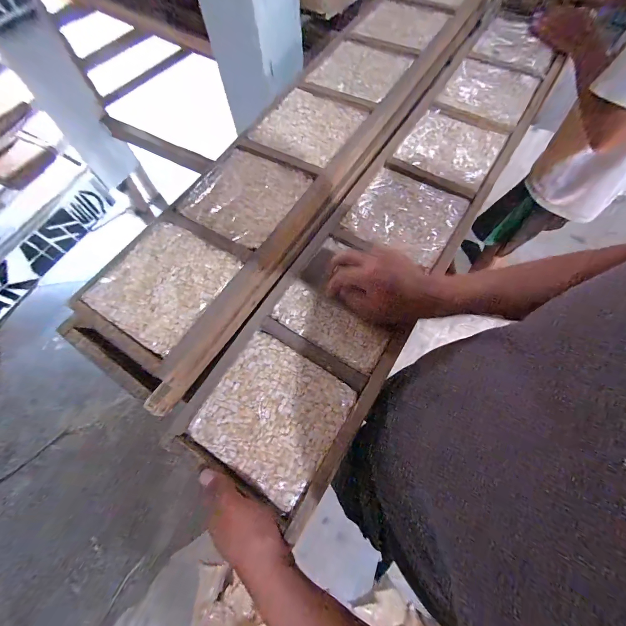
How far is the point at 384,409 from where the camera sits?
1.315 feet

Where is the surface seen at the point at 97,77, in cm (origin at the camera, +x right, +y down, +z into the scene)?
(-94.4, -103.5, 132.1)

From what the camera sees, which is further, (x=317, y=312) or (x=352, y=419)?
(x=317, y=312)

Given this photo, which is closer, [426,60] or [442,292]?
[442,292]

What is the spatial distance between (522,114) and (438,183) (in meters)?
0.269

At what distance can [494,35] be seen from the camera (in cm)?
71.9

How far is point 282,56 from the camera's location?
0.632 m

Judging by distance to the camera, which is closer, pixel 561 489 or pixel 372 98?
pixel 561 489

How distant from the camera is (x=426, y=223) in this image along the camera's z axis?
0.521 meters

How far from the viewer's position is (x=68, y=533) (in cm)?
128.4

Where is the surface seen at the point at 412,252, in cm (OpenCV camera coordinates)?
(16.4, -9.9, 49.6)

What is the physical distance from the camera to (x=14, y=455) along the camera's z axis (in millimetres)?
1530

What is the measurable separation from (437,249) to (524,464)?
0.318 m

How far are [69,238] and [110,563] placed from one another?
1457 mm

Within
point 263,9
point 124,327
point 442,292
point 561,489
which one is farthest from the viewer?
point 263,9

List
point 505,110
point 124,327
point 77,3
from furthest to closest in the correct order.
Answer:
point 77,3, point 505,110, point 124,327

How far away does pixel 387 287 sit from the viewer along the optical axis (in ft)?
1.518

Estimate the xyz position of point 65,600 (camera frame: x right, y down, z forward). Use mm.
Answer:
(-957, 1114, 1165)

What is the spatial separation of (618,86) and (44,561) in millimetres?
2321

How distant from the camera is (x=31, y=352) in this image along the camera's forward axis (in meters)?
1.663

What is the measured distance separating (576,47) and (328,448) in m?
1.016

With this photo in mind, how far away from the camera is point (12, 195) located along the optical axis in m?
1.168

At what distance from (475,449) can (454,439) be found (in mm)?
24
